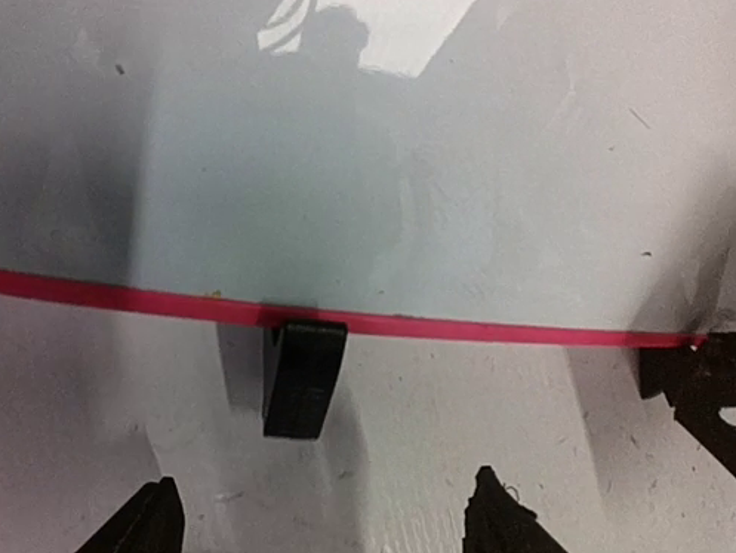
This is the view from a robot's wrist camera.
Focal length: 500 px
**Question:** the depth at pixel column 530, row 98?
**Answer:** 10.8 cm

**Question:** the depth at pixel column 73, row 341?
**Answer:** 11.4 cm

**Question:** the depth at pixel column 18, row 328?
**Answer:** 10.9 cm

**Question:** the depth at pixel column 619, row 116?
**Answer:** 11.6 cm

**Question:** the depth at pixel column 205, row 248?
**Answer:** 11.8 cm

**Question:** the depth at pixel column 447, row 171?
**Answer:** 11.7 cm

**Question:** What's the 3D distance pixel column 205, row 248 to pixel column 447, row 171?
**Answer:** 6.1 cm

